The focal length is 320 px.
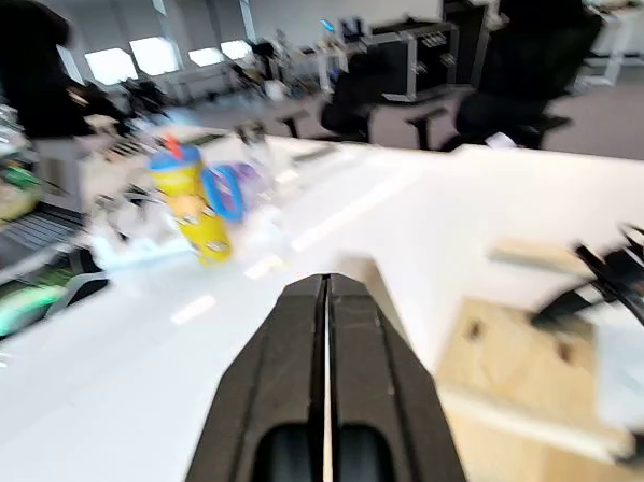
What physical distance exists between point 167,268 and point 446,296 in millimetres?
556

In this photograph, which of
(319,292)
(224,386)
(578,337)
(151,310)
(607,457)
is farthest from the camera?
(151,310)

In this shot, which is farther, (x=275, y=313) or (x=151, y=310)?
(x=151, y=310)

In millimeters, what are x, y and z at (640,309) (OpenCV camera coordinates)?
(312, 67, 313)

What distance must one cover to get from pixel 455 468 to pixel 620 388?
387 mm

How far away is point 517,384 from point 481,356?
1.58 inches

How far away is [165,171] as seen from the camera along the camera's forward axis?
533 millimetres

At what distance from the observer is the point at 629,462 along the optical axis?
24.7cm

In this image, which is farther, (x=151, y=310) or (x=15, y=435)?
(x=151, y=310)

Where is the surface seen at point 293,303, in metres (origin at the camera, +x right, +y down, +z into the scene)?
(-0.007, 0.015, 0.075)

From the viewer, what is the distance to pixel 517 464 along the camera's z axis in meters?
0.261

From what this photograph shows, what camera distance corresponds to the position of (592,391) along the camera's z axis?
0.288 m

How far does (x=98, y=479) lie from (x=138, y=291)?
0.367 m

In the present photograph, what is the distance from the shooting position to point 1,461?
36.7 cm

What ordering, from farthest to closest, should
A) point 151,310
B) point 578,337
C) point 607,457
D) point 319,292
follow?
1. point 151,310
2. point 578,337
3. point 607,457
4. point 319,292

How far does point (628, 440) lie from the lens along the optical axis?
259mm

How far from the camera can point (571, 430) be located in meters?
0.267

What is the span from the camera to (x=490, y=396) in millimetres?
301

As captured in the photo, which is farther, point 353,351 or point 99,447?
point 99,447

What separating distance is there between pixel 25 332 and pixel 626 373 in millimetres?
892

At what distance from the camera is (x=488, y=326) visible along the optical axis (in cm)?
36.8

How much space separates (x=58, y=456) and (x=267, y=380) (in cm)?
47.9

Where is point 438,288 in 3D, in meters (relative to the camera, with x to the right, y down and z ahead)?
(0.173, 0.071, 0.477)
